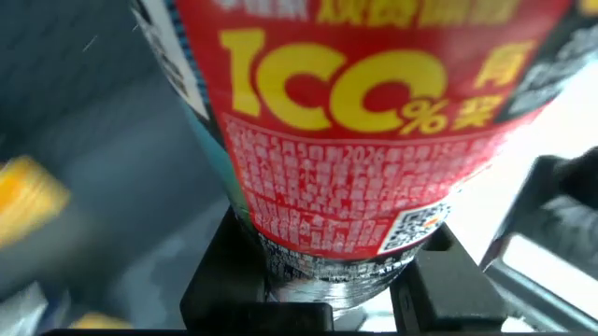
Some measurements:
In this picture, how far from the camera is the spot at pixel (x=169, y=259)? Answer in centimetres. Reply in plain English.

Measured from the camera, the spot at pixel (x=169, y=259) is 30.0 cm away.

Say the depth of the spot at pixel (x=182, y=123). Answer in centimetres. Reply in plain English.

The spot at pixel (x=182, y=123) has a depth from the camera of 39.4 cm.

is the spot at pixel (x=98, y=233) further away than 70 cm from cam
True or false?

False.

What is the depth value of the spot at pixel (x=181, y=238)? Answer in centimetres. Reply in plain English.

The estimated depth of the spot at pixel (x=181, y=238) from the camera is 31.3 cm.

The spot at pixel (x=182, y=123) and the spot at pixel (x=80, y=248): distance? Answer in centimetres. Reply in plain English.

The actual distance between the spot at pixel (x=182, y=123) and the spot at pixel (x=80, y=248) is close to 17.8 cm.

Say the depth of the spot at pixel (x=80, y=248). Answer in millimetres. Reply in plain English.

In camera coordinates, the spot at pixel (x=80, y=248) has a depth of 297 mm.

